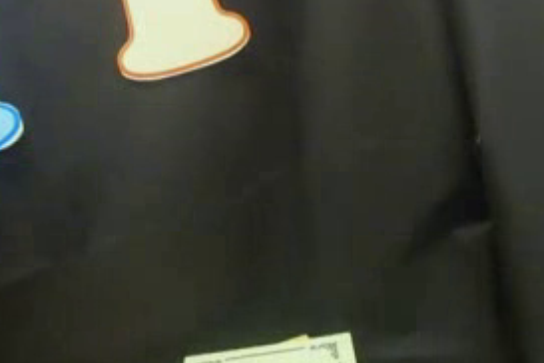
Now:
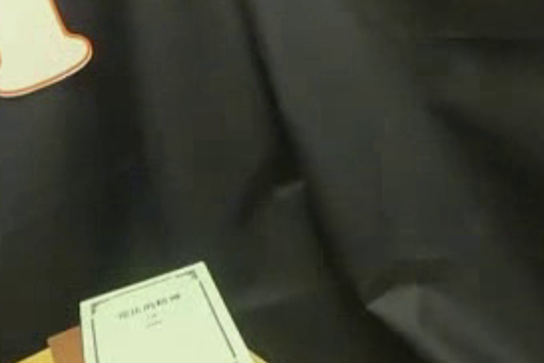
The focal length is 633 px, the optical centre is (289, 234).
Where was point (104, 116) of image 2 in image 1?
[257, 113]
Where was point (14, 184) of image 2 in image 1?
[135, 186]
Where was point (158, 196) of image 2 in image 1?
[311, 218]
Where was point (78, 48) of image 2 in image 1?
[232, 29]
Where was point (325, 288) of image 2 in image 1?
[493, 357]
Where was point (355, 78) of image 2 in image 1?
out of view
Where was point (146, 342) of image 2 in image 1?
out of view
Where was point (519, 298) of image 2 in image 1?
out of view
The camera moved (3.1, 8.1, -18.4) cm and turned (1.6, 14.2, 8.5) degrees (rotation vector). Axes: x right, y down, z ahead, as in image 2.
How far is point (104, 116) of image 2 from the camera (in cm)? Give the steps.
In image 1: (257, 113)
Lens distortion: too large to triangulate
Estimated depth ≈ 94.9 cm
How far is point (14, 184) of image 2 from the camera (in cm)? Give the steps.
In image 1: (135, 186)
Lens distortion: too large to triangulate
Estimated depth ≈ 87.4 cm
